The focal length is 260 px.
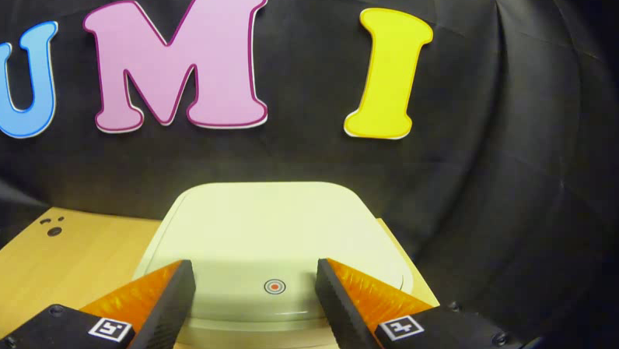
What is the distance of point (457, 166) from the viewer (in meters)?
0.601

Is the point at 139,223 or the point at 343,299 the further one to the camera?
the point at 139,223

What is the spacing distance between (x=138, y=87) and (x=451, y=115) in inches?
26.52

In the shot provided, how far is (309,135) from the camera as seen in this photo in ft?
1.577

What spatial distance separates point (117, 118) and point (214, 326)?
1.550 feet

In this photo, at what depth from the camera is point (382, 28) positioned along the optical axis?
1.228ft

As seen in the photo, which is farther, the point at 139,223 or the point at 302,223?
the point at 139,223

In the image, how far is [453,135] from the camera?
54.4 centimetres

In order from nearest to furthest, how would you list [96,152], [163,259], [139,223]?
1. [163,259]
2. [96,152]
3. [139,223]

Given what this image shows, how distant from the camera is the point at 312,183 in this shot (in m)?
0.315

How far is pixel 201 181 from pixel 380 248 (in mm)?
432

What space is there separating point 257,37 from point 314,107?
6.93 inches

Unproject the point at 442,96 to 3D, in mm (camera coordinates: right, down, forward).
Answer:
(312, -188, 478)

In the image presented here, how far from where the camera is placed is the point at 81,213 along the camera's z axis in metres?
0.544

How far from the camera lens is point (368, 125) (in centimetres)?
48.9

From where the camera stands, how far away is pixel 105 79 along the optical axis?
31.9 cm

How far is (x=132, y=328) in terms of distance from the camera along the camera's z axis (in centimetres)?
5.7

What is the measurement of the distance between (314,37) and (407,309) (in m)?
0.437

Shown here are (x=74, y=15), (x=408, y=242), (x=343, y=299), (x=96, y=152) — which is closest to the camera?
(x=343, y=299)

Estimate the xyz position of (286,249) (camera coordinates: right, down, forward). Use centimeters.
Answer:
(-1.6, 6.6, 18.5)

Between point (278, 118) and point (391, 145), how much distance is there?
258 mm

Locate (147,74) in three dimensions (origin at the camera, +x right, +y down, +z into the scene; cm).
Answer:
(-28.0, -20.6, 34.1)

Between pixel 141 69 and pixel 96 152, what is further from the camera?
pixel 96 152
